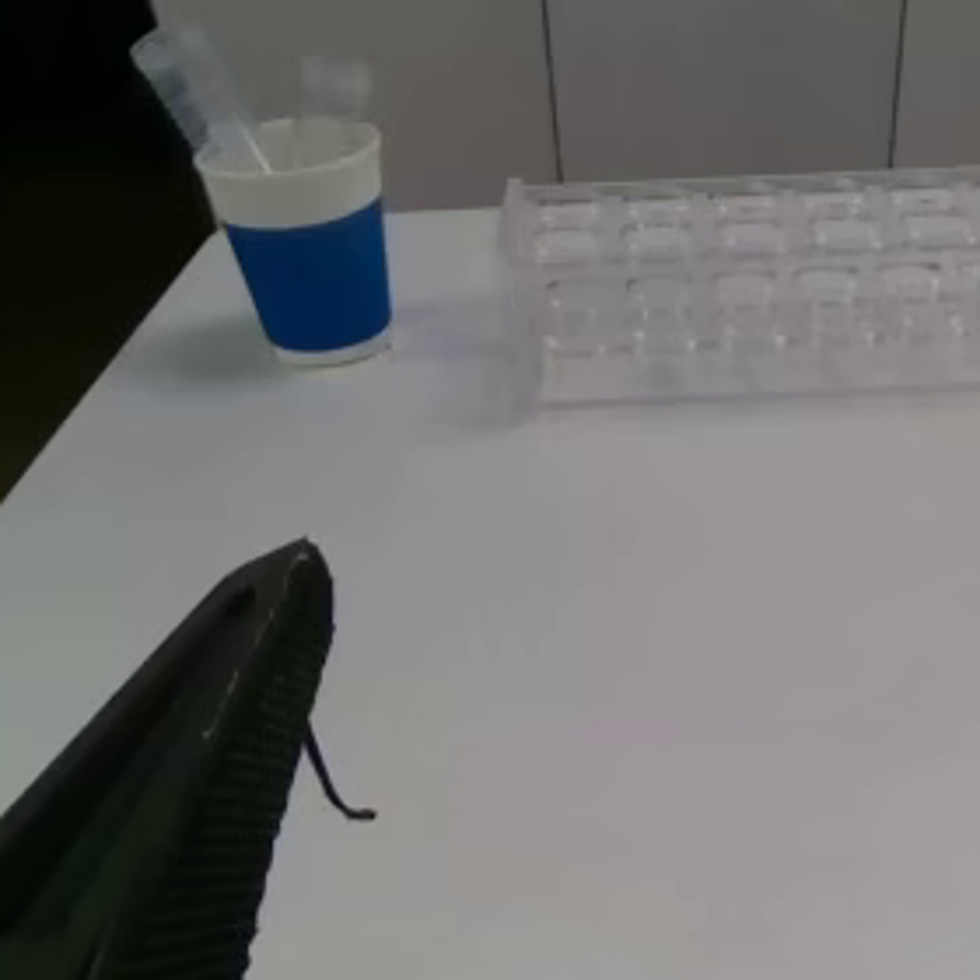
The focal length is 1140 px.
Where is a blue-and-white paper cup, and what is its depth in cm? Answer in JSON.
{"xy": [299, 211], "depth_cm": 46.9}
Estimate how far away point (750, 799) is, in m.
0.317
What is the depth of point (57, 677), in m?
0.368
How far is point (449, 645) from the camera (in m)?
0.371
